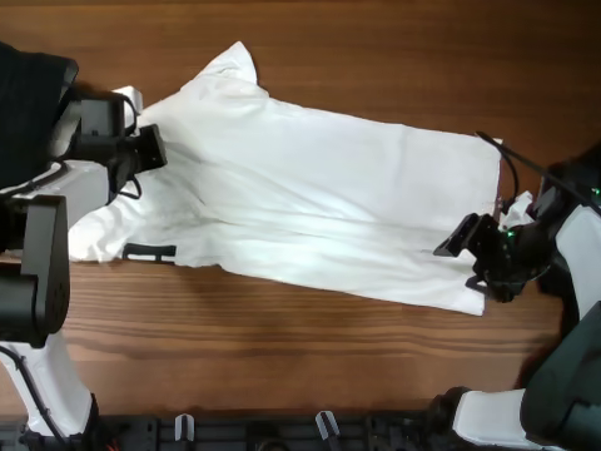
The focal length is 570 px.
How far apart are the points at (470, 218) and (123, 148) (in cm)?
49.8
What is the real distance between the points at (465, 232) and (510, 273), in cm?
7.8
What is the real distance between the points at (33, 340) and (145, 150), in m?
0.423
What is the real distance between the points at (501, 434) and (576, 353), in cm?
16.3
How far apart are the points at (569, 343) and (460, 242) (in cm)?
32.9
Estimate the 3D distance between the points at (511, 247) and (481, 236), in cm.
4.9
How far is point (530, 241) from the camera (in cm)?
69.3
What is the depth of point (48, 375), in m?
0.579
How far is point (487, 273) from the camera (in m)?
0.763
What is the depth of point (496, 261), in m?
0.745
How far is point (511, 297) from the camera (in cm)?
78.2
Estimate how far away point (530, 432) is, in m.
0.465
